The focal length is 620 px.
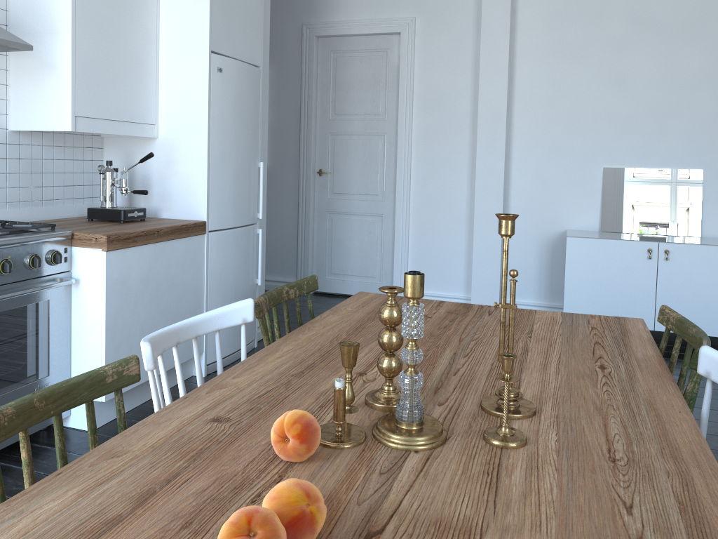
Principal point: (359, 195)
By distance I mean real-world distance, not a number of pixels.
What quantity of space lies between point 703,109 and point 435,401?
421 cm

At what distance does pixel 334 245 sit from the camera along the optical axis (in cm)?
565

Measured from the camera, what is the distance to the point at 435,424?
45.6 inches

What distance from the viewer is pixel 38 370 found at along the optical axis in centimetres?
259

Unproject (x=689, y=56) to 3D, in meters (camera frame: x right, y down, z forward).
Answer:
(2.48, -1.04, 4.63)

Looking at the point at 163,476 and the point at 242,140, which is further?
the point at 242,140

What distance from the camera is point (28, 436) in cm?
103

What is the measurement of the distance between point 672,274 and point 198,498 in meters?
4.07

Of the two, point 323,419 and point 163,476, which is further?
point 323,419

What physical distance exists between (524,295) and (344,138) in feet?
6.77

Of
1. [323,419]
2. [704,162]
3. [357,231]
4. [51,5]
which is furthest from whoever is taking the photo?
[357,231]

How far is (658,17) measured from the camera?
15.4ft

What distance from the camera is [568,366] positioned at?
5.20 ft

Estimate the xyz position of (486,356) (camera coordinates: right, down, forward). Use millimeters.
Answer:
(341, 429, 1647)

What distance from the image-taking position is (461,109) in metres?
5.18

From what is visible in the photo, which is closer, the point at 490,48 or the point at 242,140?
the point at 242,140

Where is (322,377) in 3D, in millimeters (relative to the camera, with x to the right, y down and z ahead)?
(-85, 426, 1446)

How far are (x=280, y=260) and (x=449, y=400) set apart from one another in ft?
14.9

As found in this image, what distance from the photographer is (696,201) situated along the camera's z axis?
463 centimetres

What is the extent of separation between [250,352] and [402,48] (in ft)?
9.35

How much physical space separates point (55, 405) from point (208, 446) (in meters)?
0.27

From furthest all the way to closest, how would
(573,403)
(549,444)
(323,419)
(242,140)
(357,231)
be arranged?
(357,231)
(242,140)
(573,403)
(323,419)
(549,444)

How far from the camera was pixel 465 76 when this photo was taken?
5163 mm
